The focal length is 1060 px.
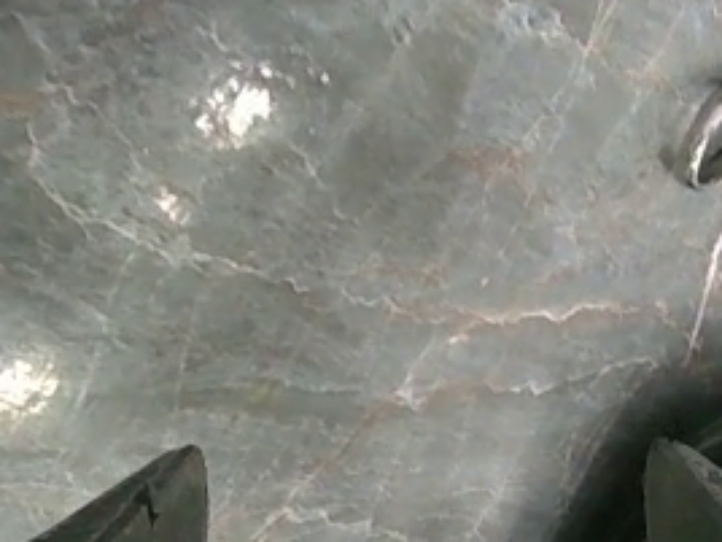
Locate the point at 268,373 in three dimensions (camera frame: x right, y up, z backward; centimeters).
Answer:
(-1.7, -1.9, -19.5)

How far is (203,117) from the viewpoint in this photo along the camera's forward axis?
0.157 metres

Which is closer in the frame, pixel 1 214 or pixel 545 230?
pixel 1 214

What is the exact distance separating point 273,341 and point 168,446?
0.027 meters

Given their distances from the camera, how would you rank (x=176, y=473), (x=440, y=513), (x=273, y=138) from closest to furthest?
(x=176, y=473) → (x=273, y=138) → (x=440, y=513)

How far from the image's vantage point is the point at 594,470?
0.299 meters

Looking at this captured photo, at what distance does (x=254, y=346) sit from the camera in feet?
0.623

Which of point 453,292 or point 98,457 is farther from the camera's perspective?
point 453,292

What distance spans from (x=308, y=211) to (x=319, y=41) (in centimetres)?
3.0

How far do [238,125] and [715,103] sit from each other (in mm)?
111

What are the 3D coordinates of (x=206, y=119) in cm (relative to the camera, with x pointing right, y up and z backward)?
(-2.2, 2.2, -15.8)

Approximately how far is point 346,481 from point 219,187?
88 mm

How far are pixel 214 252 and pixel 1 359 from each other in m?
0.036

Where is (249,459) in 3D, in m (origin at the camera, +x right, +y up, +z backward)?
(-0.022, -0.037, -0.206)

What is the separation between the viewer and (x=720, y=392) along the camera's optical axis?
0.321m

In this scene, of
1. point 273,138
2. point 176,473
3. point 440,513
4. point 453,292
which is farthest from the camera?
point 440,513

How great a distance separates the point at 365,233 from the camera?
0.190 meters

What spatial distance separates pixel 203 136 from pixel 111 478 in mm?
66

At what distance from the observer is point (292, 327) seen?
0.633ft

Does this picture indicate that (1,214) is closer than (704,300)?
Yes

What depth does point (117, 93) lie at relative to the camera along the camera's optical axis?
0.147m

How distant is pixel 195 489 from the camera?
0.465ft

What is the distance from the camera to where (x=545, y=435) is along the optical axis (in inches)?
10.66
